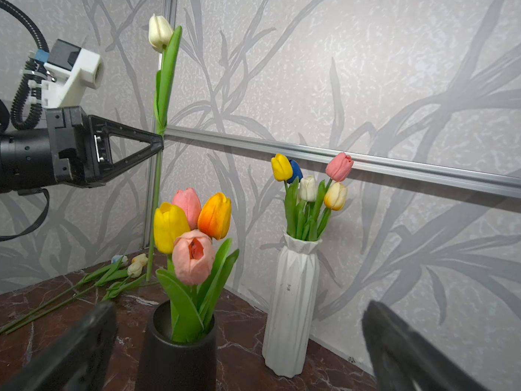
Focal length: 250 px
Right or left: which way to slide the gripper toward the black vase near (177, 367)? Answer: left
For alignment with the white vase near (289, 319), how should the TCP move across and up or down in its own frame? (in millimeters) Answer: 97 millimeters right; 336 millimeters down
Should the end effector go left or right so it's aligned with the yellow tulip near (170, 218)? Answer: left
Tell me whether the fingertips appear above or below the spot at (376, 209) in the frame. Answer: below
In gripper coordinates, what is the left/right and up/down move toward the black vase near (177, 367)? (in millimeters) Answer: 51 millimeters left; 162 millimeters down
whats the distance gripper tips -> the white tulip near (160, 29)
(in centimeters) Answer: ~31.0 centimeters
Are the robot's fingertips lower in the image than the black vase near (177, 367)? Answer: no
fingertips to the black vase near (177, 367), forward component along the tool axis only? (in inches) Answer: ~2.6 inches
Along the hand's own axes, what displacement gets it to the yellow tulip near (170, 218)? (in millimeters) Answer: 58 millimeters left; 51 millimeters down; 123 millimeters forward
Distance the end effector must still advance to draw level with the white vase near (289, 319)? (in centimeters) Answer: ~22.4 centimeters
